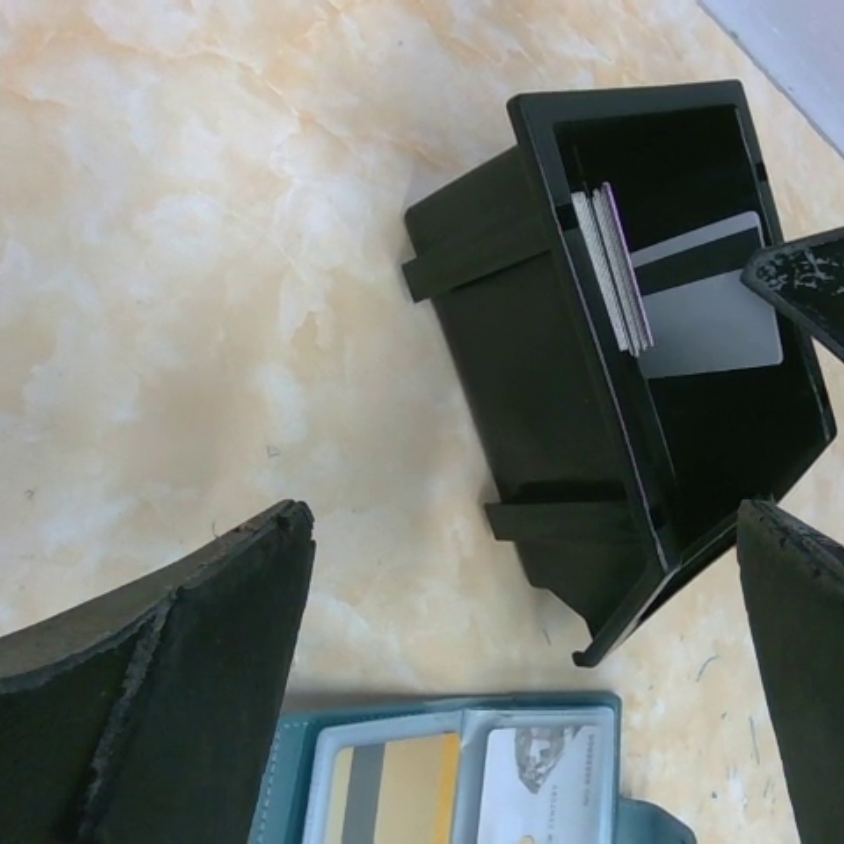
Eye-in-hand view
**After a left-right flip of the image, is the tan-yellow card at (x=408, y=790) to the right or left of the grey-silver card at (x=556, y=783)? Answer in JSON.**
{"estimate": "right"}

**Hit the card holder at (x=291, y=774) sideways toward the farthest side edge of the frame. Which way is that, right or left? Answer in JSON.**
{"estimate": "right"}

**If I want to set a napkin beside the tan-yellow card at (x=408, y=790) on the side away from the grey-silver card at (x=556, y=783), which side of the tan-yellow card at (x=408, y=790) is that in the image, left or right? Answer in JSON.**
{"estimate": "left"}

